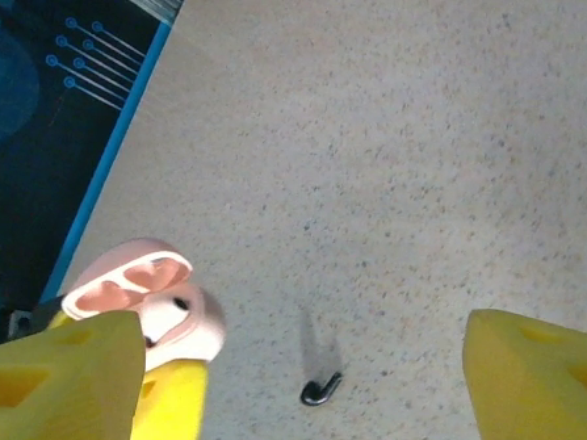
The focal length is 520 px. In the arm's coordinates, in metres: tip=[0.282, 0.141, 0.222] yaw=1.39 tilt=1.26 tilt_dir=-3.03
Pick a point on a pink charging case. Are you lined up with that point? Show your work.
Pink charging case: at (142, 276)
Spot straight below the gripper: right of the picture
Error right in the picture ≈ -0.086 m
Error up in the picture ≈ 0.044 m
Picture right, in the arm's axes = (cos(yaw), sin(yaw)) = (cos(1.39), sin(1.39)) = (0.180, 0.984)
Picture up, in the arm's axes = (-sin(yaw), cos(yaw)) = (-0.984, 0.180)
Move = error right × picture right + error up × picture up = -0.086 × (0.180, 0.984) + 0.044 × (-0.984, 0.180) = (-0.059, -0.077) m
Goal = tip + move = (0.282, 0.141) + (-0.059, -0.077) = (0.223, 0.064) m
Distance to move = √((-0.059)² + (-0.077)²) = 0.097 m
Lined up (within 0.02 m)? 0.097 ≥ 0.02, so no
